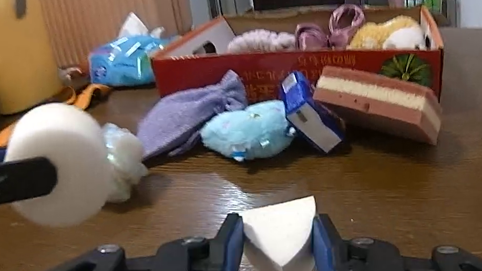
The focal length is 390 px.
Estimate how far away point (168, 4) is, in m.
0.663
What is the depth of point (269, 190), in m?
0.304
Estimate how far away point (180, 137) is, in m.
0.357
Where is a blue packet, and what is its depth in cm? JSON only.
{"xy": [311, 117], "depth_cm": 31.7}
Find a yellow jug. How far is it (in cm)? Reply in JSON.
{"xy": [4, 25], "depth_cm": 50.1}
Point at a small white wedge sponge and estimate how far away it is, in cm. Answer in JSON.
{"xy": [280, 241], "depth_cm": 12.9}
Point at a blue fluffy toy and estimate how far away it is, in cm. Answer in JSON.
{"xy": [248, 128], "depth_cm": 32.4}
